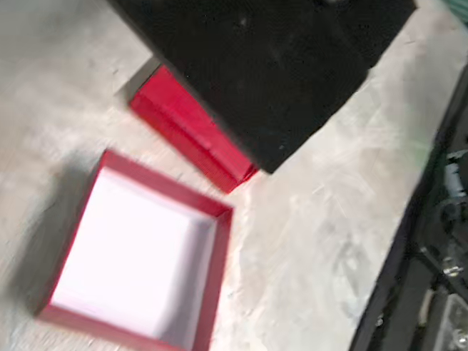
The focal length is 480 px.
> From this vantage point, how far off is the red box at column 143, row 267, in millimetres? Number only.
266
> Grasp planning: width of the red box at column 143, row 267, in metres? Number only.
0.086
